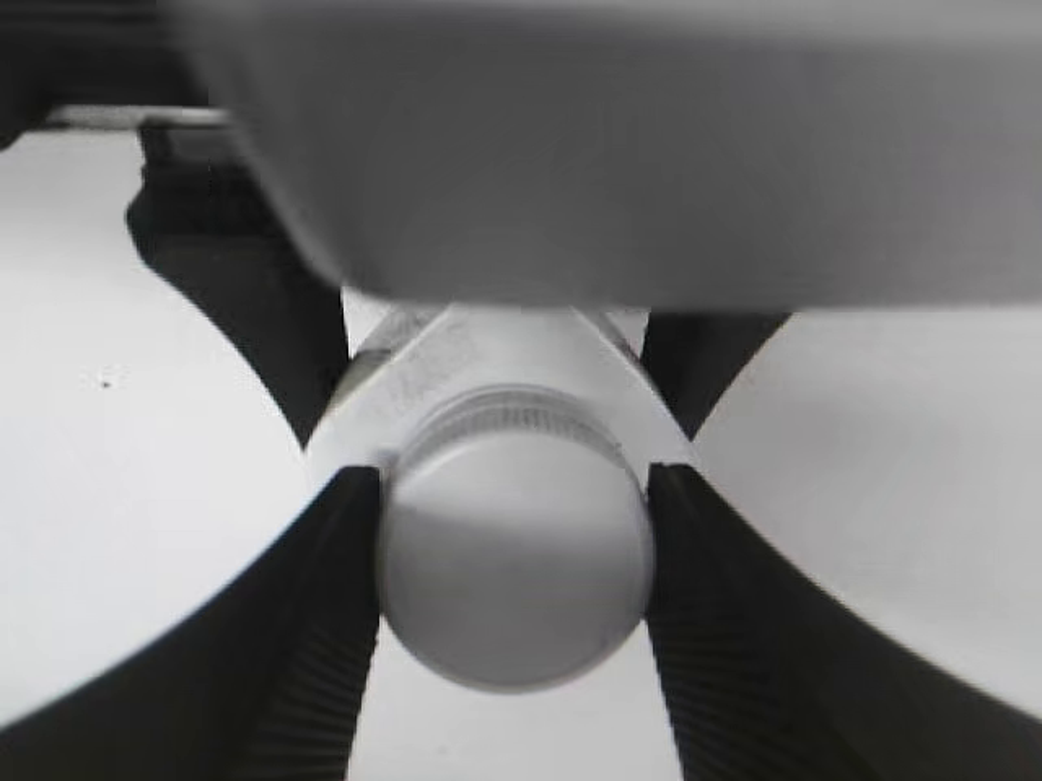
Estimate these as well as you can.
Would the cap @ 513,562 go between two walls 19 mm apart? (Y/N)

N

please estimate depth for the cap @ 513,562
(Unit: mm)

Close to 107 mm.

